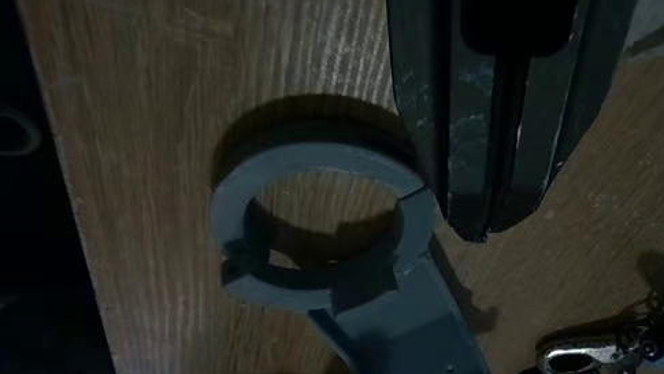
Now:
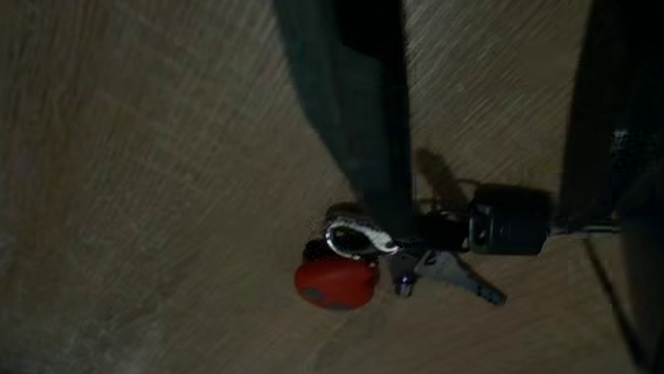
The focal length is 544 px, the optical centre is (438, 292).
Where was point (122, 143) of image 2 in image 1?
[331, 361]
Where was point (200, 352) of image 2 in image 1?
out of view
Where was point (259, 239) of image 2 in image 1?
out of view
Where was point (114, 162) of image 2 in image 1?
out of view
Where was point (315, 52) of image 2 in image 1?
on the gripper
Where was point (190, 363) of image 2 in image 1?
out of view
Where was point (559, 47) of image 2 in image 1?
out of view
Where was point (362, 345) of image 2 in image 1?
out of view
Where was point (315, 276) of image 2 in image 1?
out of view
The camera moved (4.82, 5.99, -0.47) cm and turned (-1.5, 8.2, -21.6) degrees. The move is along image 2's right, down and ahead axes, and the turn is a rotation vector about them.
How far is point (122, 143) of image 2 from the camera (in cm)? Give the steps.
Match in image 1: (331, 361)
Lens distortion: small
Corrected for the turn = (331, 361) rotated by (1.5, -8.2, 21.6) degrees = (233, 289)
Disparity in y = 289 - 143 = 146 px
Pixels from centre = 289 - 292 = -3 px
Depth = (focal length · move down - pixels from centre · move ahead) / disparity = (544 · 5.99 - (-3) · (-0.47)) / 146 = (3258.56 - 1.41) / 146 = 3257.15 / 146 = 22.3 cm
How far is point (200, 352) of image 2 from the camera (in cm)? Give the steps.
Match in image 1: out of view, so can't triangulate
Estimated depth ≈ 37.1 cm
